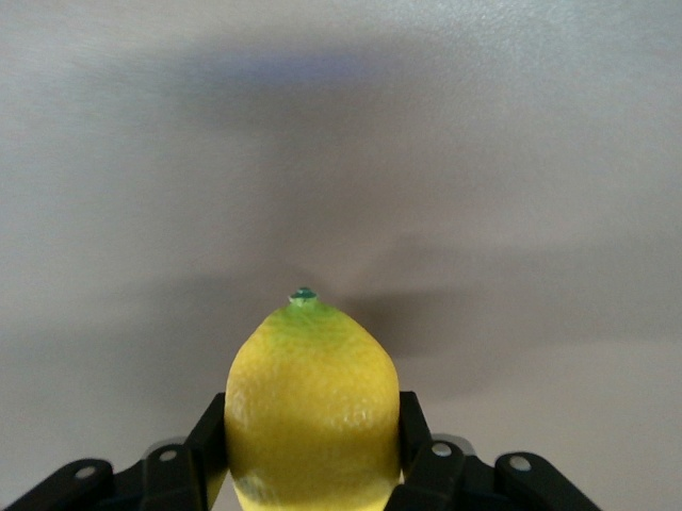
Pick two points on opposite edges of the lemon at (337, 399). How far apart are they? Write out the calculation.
True span ≈ 5.5 cm
Opposite edges: (225, 399), (399, 399)
Span in pixels = 399 - 225 = 174 px
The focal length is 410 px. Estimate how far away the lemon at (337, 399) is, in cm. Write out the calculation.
Depth = focal length · true span / span in pixels = 410 · 5.5 / 174 = 13.0 cm
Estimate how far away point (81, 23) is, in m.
0.148
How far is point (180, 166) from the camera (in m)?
0.169
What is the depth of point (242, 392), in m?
0.124
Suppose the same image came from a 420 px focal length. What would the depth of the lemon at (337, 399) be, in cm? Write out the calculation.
Depth = focal length · true span / span in pixels = 420 · 5.5 / 174 = 13.3 cm
